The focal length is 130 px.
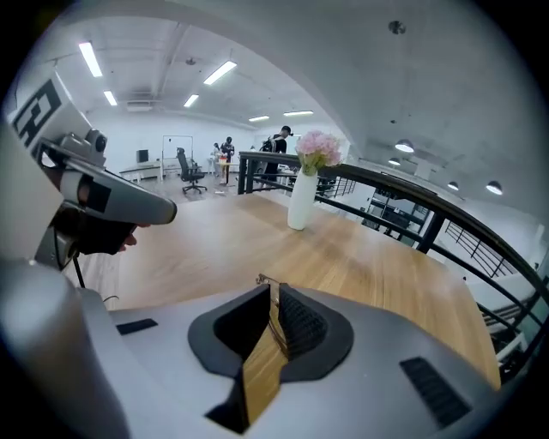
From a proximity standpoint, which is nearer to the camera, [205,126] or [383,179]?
[383,179]

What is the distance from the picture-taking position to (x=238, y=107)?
13.312ft

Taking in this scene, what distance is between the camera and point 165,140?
3489 millimetres

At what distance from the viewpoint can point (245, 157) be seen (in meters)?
1.11

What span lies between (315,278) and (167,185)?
15.580 feet

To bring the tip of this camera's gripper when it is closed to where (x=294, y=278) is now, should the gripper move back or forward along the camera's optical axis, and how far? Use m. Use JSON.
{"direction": "forward", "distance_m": 0.133}

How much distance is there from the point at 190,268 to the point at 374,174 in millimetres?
816

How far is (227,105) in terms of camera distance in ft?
12.58

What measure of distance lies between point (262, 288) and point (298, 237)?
11.40 inches

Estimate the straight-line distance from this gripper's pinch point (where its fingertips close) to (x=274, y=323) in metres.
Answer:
0.11

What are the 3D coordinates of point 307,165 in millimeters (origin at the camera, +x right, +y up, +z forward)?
(86, 148, 324)

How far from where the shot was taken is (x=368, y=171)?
56.5 cm

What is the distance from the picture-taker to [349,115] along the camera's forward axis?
2.25 metres

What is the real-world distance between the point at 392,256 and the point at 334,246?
0.23 meters

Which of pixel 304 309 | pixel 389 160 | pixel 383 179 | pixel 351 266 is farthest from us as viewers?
pixel 389 160

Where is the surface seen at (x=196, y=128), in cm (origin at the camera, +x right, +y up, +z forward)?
(-312.7, 365.1, 399.9)

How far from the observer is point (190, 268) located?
0.702 feet

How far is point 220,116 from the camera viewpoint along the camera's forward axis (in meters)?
4.32

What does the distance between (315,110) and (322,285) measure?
16.764 ft

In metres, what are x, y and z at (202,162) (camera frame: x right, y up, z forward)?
(-2.944, 2.365, 4.614)

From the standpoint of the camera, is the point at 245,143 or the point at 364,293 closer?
the point at 364,293

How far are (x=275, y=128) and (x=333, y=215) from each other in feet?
18.45

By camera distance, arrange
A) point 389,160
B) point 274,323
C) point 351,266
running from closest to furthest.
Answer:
point 274,323 < point 351,266 < point 389,160

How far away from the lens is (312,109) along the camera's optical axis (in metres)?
3.42

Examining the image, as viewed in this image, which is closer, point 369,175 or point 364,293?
point 364,293

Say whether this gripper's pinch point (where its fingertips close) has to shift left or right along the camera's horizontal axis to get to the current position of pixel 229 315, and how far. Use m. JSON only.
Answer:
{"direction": "left", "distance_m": 0.018}

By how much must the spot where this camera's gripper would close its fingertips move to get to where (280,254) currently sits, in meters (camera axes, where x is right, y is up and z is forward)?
(0.018, -0.027, 0.193)
